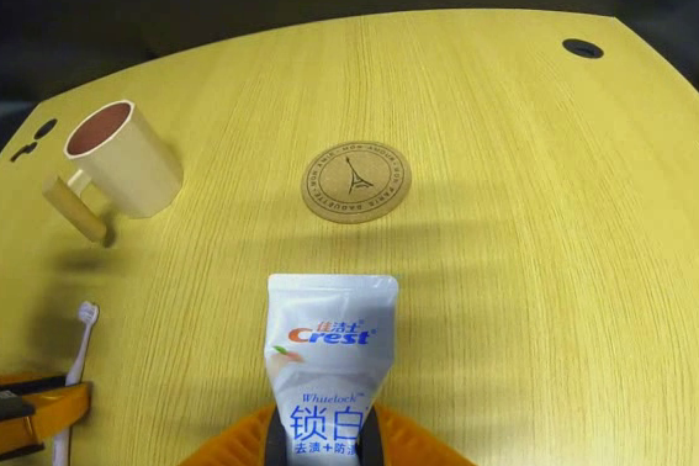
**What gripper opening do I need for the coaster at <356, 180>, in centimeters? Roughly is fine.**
about 9 cm

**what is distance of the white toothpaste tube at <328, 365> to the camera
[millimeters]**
about 131 mm

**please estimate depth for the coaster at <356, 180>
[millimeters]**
about 324 mm

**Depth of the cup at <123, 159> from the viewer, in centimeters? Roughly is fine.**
about 30 cm

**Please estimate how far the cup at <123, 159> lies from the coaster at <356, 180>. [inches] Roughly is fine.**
about 8 in

